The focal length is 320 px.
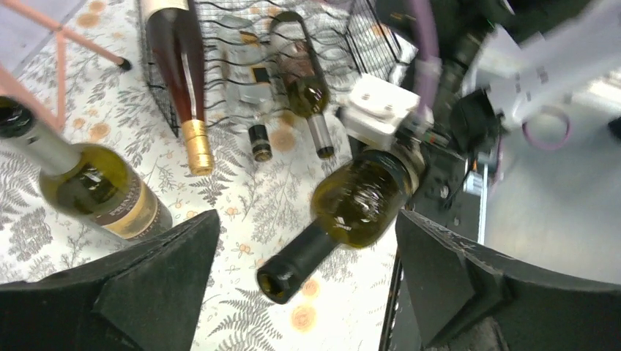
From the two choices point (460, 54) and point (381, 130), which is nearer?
point (381, 130)

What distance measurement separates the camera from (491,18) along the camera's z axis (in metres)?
0.253

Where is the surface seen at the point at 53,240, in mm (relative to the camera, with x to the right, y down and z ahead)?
(-367, 88, 441)

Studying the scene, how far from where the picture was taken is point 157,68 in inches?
16.12

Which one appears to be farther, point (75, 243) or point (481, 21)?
point (75, 243)

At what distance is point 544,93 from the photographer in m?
0.405

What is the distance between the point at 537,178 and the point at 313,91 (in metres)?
0.457

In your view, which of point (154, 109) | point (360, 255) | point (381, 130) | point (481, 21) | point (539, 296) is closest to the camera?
point (539, 296)

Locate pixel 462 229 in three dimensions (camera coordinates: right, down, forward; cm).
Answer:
(25.4, 8.5, 52.9)

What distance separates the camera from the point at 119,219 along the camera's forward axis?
1.063 ft

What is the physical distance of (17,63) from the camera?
54.5 cm

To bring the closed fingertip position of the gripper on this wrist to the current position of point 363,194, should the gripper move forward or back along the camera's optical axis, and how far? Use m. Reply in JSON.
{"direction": "forward", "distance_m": 0.117}

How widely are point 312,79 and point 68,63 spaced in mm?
444

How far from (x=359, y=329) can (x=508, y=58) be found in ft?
2.256

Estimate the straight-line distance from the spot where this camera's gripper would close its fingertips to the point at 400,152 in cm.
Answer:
19.5

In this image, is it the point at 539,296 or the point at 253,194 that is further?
the point at 253,194

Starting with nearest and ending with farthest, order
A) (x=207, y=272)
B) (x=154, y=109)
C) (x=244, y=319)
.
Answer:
(x=207, y=272), (x=244, y=319), (x=154, y=109)

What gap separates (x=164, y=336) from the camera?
0.094 meters

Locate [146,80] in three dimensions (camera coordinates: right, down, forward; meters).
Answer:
(-0.301, -0.179, 0.567)

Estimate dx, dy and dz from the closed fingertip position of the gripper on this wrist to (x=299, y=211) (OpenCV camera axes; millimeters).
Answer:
(-19, 34, 358)

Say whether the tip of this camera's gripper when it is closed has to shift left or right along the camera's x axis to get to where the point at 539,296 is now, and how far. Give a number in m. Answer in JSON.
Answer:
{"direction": "right", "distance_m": 0.045}

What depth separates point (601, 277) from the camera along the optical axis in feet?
1.741

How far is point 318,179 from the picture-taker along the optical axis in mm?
535

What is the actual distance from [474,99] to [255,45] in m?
0.365

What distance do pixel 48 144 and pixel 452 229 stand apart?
0.534 metres

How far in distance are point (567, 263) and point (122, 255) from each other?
674 millimetres

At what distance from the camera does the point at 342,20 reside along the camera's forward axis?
697mm
